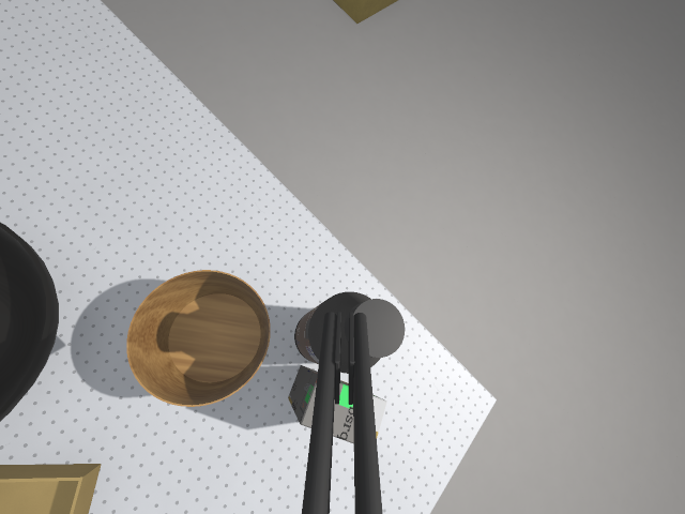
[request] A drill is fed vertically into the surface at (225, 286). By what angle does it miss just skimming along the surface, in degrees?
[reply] 7°
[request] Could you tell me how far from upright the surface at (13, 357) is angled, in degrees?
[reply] 79°
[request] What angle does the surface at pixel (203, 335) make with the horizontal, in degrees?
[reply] 0°
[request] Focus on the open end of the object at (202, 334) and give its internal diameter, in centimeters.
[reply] 10 centimeters
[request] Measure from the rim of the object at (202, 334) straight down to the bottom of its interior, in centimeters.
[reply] 7 centimeters
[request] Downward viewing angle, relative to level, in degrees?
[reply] 69°
